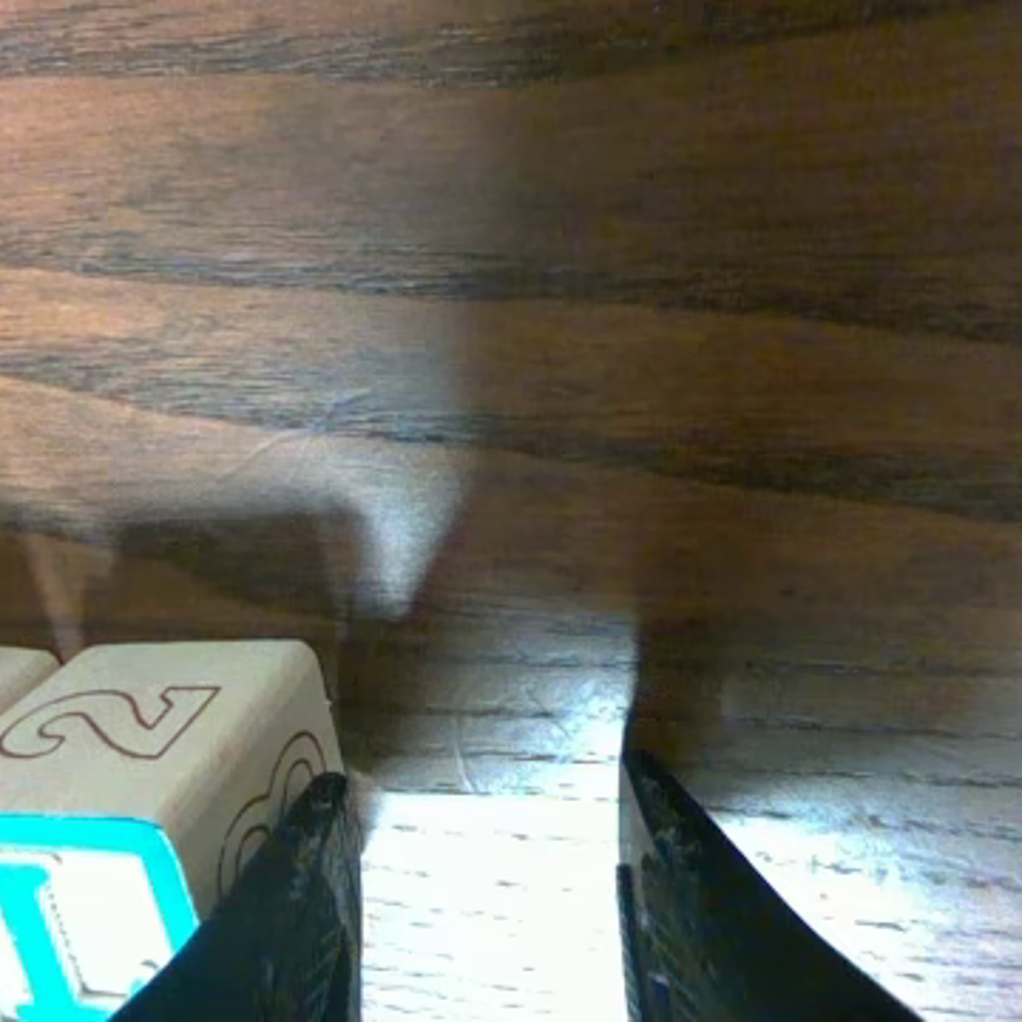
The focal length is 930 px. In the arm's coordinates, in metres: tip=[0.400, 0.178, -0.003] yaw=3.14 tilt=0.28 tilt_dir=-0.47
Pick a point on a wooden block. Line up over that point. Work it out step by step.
Wooden block: pixel (78, 836)
Where the gripper would land: (477, 803)
Gap right in the picture: about -0.026 m
Gap up in the picture: about 0.013 m, ignoring height (the point only appears below the landing spot because of the viewpoint)
Picture right, in the arm's axes = (cos(yaw), sin(yaw)) = (cos(3.14), sin(3.14)) = (-1.000, 0.002)
Picture up, in the arm's axes = (-sin(yaw), cos(yaw)) = (-0.002, -1.000)
Move = gap right * picture right + gap up * picture up = -0.026 * (-1.000, 0.002) + 0.013 * (-0.002, -1.000) = (0.026, -0.013) m
New position = tip + move = (0.400, 0.178) + (0.026, -0.013) = (0.426, 0.165) m
Length of the move = sqrt(0.026^2 + (-0.013)^2) = 0.029 m
Lined up before the move (within 0.02 m)? 0.029 >= 0.02, so no
